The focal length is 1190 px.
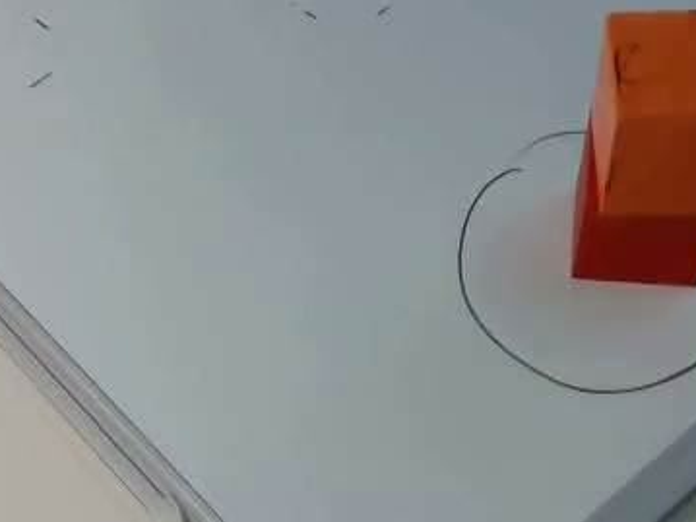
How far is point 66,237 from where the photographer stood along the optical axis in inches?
20.32

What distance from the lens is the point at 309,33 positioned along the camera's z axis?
591 millimetres

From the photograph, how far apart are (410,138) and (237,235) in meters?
0.092

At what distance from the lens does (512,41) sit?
1.895 feet

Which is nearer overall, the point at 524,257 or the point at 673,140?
the point at 673,140

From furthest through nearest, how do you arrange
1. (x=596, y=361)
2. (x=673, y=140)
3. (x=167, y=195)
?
(x=167, y=195)
(x=596, y=361)
(x=673, y=140)

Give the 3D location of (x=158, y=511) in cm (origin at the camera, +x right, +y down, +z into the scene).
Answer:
(-6.9, 9.1, 42.7)

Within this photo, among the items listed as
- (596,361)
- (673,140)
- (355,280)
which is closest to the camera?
(673,140)

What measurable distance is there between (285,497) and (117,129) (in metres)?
0.215

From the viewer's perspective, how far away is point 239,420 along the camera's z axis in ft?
1.473

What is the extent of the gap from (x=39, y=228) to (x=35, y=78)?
98 millimetres

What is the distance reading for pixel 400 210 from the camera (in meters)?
0.512

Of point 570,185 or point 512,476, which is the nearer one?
point 512,476

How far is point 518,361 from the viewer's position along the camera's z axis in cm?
45.9

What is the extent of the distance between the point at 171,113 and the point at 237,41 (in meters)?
0.056

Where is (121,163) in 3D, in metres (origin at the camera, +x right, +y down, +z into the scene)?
(-0.103, -0.044, 0.543)

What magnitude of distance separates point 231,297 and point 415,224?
0.085m

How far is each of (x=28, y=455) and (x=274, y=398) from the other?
97 millimetres

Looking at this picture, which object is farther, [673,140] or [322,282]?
[322,282]

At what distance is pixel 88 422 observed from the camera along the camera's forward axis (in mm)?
454

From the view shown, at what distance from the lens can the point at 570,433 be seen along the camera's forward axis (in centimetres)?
43.6

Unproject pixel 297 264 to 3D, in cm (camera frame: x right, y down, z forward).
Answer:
(-2.1, 0.2, 49.7)

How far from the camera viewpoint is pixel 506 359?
459 mm
